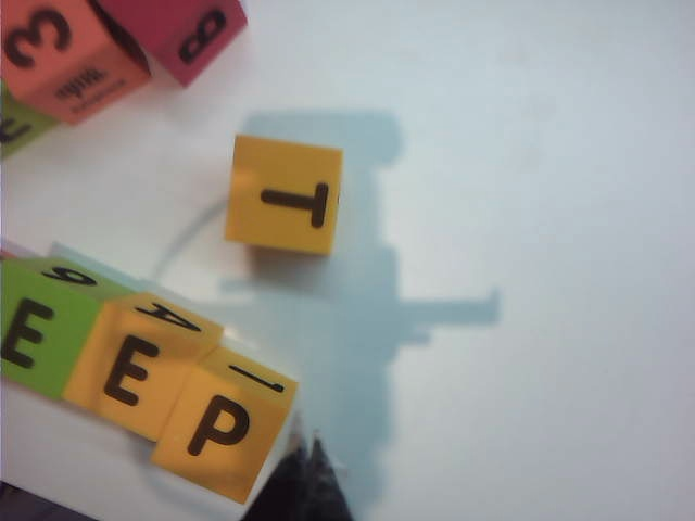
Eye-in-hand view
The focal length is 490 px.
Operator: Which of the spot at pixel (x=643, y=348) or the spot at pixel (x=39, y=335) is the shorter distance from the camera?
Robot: spot at pixel (x=39, y=335)
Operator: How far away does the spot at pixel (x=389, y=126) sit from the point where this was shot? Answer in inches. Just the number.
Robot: 11.0
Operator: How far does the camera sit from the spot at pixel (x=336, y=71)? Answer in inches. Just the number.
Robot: 10.9
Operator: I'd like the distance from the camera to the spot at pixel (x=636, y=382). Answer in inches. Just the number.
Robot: 11.5
